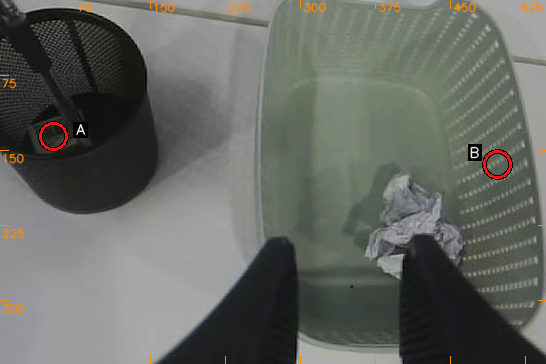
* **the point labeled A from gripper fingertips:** 12 inches
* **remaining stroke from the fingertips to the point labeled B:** 9 inches
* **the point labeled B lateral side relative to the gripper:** right
